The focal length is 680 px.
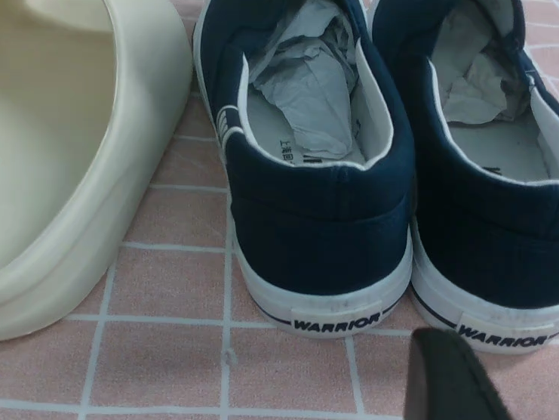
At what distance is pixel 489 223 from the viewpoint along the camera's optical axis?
0.223 m

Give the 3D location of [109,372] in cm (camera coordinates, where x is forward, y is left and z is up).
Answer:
(24.6, 6.2, -5.9)

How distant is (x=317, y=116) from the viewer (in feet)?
1.005

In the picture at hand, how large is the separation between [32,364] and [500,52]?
0.219 m

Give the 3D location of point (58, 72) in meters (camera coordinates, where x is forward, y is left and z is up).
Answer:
(0.344, 0.112, 0.070)

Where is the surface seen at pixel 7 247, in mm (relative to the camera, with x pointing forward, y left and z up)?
(259, 105, -14)

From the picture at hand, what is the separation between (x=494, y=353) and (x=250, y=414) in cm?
9.8

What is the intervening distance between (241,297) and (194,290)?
0.020m

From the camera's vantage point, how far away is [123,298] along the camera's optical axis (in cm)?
27.2

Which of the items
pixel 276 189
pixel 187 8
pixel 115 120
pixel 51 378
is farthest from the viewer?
pixel 187 8

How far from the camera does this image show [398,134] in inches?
8.99

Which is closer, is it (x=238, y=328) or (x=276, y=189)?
(x=276, y=189)

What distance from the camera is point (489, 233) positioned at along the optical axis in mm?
225

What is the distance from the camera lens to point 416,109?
256 millimetres

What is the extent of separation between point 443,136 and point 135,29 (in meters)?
0.157

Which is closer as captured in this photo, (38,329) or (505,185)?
(505,185)

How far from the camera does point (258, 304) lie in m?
0.261

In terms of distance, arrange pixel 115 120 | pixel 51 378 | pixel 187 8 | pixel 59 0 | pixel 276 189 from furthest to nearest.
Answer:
pixel 187 8 > pixel 59 0 > pixel 115 120 > pixel 51 378 > pixel 276 189

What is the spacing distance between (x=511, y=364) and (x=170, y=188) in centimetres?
16.6

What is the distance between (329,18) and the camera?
0.301m

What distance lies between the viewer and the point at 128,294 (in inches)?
10.76

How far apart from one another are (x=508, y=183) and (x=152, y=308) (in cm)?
14.1

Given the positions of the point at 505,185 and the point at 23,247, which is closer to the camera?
the point at 505,185
